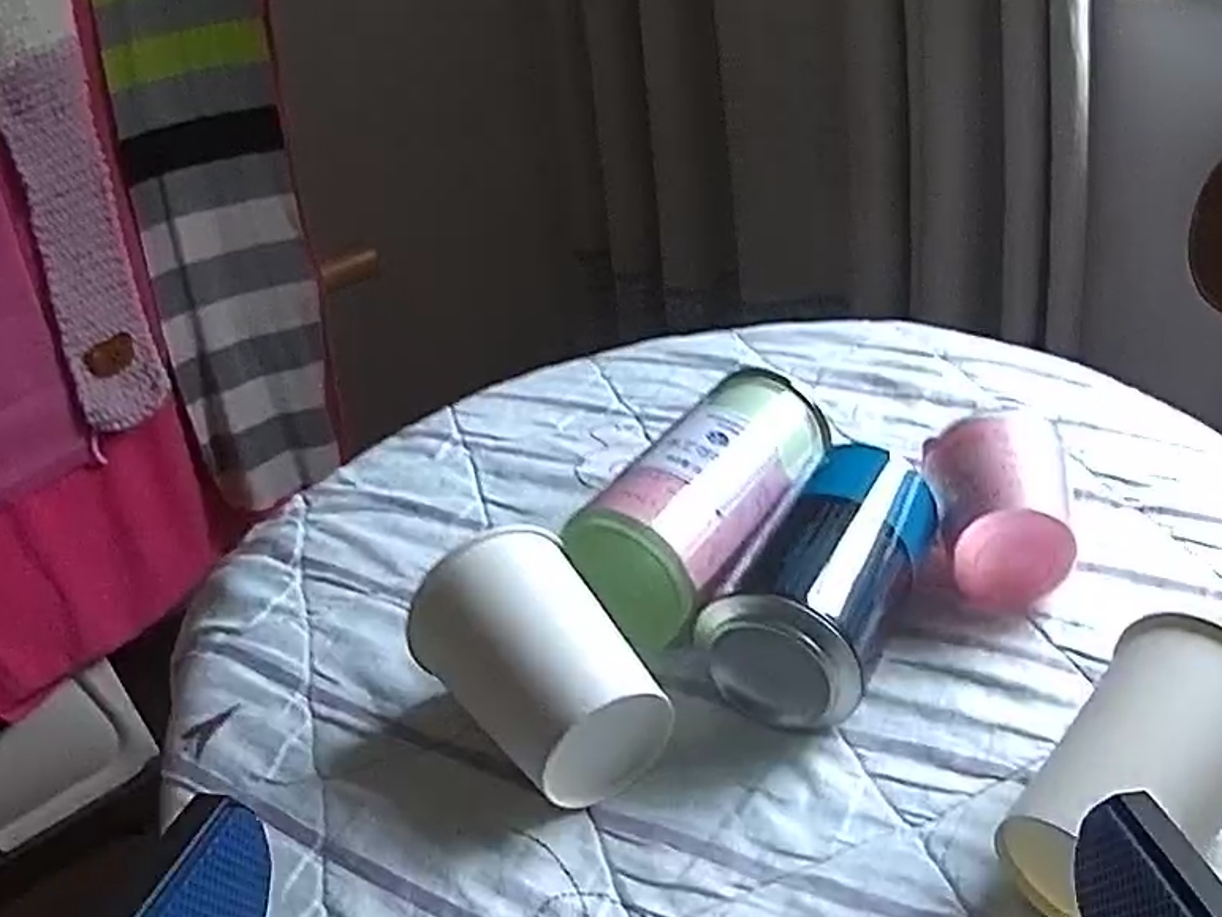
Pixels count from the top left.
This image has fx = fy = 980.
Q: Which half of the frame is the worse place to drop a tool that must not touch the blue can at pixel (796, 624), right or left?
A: right
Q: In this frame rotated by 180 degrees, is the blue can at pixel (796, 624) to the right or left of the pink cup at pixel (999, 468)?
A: right
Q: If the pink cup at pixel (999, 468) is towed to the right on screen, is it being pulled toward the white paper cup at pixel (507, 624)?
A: no
